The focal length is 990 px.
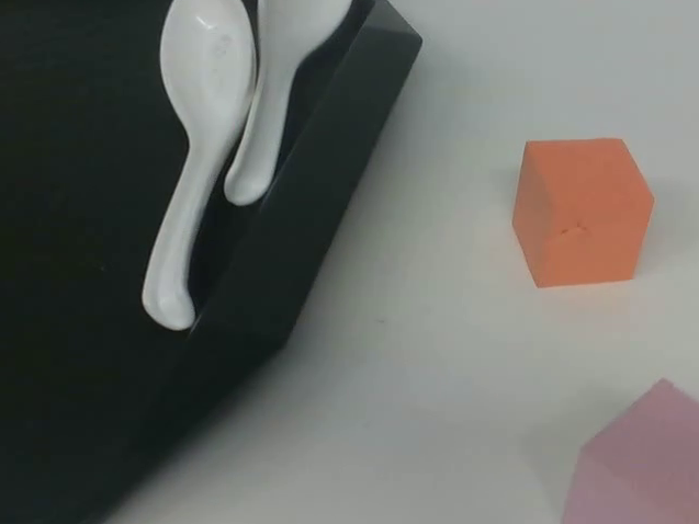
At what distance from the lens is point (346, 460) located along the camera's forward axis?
0.273 metres

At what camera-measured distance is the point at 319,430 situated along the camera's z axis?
280 millimetres

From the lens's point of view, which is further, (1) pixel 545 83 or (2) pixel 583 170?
(1) pixel 545 83

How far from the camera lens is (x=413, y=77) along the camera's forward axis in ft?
1.369

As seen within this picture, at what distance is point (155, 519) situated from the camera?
0.260 meters

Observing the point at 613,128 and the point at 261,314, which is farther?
the point at 613,128

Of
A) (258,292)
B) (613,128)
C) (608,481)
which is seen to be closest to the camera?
(608,481)

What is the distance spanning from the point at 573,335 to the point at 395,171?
0.326ft

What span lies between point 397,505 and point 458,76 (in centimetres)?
21.4

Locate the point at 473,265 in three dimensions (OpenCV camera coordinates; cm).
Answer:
(4.2, 0.1, 33.1)

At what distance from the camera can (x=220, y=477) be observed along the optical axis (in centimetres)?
26.9

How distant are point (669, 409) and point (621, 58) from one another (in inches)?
8.98

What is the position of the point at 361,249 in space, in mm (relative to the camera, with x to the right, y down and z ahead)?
(4, -4, 337)

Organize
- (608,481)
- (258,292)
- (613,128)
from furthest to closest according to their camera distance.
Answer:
(613,128), (258,292), (608,481)

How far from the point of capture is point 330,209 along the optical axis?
31.9cm

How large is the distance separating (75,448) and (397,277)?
0.376ft

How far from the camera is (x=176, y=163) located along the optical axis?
357 mm

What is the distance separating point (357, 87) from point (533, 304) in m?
0.111

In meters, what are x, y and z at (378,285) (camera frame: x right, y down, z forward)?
(0.009, 0.008, 0.324)

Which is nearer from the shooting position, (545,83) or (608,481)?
(608,481)

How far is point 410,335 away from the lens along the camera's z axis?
1.009 feet

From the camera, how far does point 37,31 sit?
1.383 ft

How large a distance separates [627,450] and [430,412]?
67 mm
